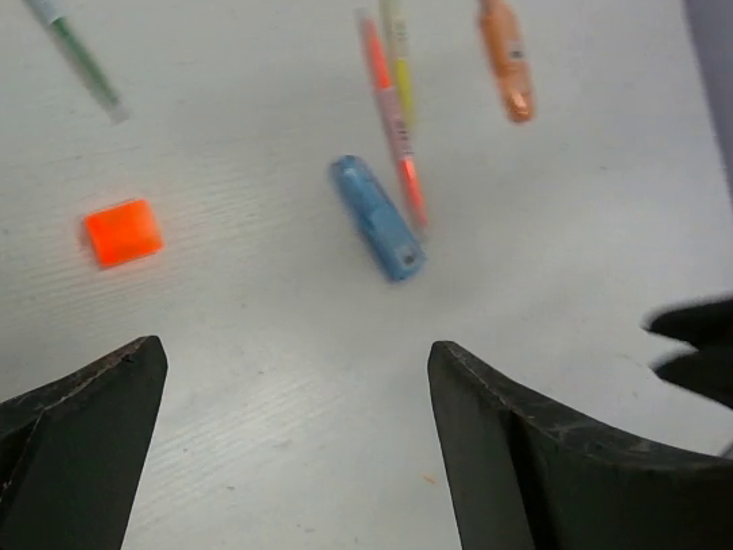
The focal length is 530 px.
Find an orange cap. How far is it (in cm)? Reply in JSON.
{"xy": [121, 231], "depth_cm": 26.1}
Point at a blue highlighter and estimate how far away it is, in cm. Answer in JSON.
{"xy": [373, 219], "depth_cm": 32.7}
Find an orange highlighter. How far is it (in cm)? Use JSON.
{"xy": [505, 58], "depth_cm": 40.5}
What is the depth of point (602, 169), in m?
0.457
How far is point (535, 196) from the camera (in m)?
0.415
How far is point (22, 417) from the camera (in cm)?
8.9
